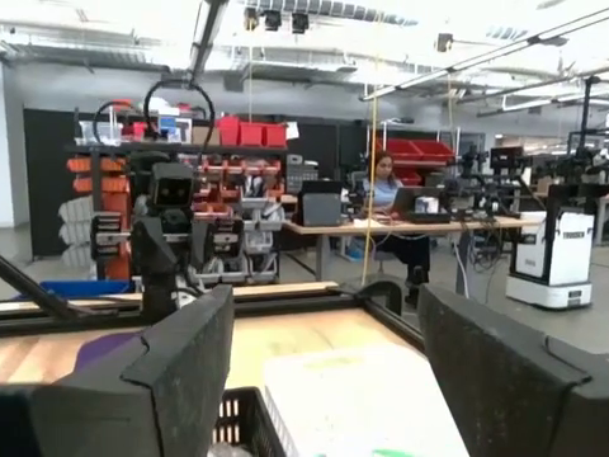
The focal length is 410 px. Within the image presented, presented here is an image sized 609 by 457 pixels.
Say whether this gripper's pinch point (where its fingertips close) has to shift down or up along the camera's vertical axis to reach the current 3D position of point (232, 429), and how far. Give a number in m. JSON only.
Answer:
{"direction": "down", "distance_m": 0.167}

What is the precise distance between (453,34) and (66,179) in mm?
4558

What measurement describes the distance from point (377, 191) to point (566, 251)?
5.137 feet

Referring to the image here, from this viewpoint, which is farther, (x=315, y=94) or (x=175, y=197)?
(x=315, y=94)

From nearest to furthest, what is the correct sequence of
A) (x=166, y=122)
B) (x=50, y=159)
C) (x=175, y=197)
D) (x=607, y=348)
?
1. (x=175, y=197)
2. (x=166, y=122)
3. (x=607, y=348)
4. (x=50, y=159)

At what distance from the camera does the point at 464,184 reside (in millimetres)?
3587

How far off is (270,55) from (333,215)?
3221mm

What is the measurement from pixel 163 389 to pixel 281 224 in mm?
2293

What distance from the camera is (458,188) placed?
129.23 inches

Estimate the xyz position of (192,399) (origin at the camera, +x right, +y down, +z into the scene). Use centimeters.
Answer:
(-2.0, 3.1, 7.2)

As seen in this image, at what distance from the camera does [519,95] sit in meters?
5.635

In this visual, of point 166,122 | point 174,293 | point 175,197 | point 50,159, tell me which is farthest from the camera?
point 50,159

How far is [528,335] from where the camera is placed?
0.246ft

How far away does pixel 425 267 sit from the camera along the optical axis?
3239 millimetres

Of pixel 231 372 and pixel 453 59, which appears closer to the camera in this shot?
pixel 231 372

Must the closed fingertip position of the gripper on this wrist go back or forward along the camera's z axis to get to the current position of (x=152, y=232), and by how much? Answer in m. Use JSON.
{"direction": "forward", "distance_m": 0.348}

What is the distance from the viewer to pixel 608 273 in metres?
4.412

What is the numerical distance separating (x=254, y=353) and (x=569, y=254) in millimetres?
3491

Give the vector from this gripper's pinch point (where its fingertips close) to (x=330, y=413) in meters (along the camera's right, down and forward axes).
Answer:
(0.019, 0.158, 0.281)

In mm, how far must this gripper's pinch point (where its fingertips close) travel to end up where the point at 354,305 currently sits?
686

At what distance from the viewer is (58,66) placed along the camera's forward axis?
483.8cm

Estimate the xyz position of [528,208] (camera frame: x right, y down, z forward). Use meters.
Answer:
(2.026, -0.177, 3.791)

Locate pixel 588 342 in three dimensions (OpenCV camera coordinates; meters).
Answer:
(1.835, 0.738, 2.715)

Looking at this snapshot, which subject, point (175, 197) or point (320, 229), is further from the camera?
point (320, 229)

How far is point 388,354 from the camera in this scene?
1.321 feet

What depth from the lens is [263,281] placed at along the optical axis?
7.823 ft

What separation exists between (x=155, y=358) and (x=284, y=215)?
7.652ft
